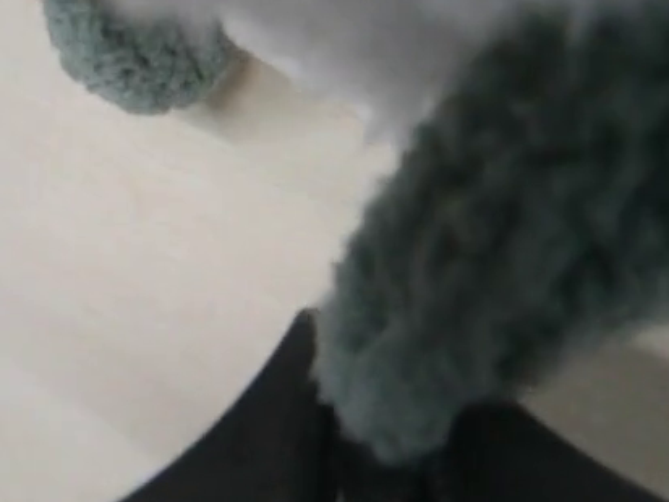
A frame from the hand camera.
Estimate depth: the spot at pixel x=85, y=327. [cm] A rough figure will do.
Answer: 22 centimeters
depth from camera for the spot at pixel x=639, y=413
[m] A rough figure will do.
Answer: 0.15 meters
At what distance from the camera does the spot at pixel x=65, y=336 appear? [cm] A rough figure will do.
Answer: 22 centimeters
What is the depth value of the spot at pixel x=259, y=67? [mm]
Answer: 188 millimeters
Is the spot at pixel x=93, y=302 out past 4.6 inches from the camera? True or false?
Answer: true
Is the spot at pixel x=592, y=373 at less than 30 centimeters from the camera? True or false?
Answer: true
